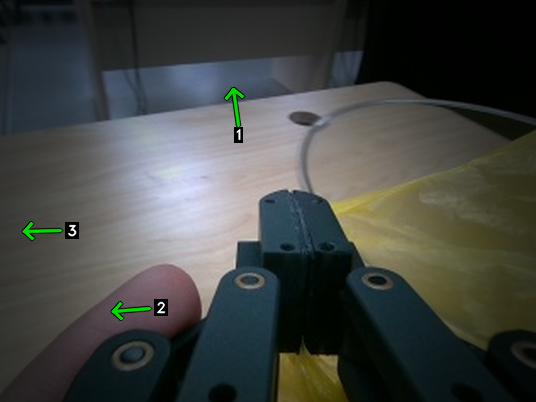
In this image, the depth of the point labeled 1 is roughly 2.36 m.
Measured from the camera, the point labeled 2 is 0.07 m away.
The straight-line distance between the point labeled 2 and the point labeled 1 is 2.42 m.
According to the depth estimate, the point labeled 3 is 0.31 m from the camera.
